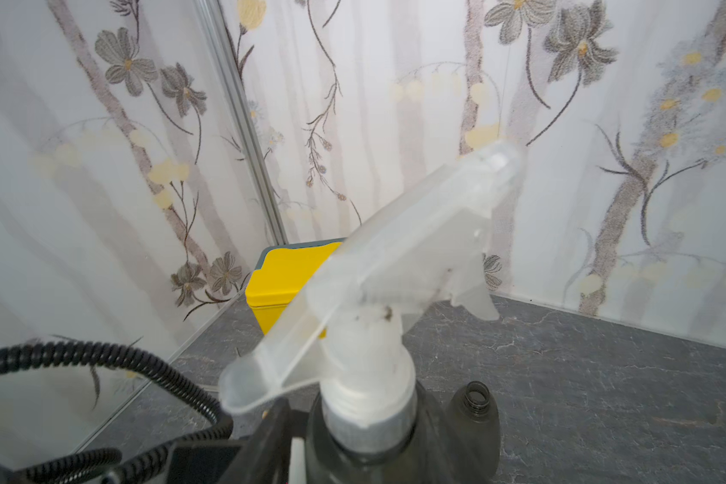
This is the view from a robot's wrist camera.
Relative to the gripper, the dark bottle at 473,409 is on the right.
The fingertips would draw even with the dark bottle at 473,409 after a forward move of 166 mm.
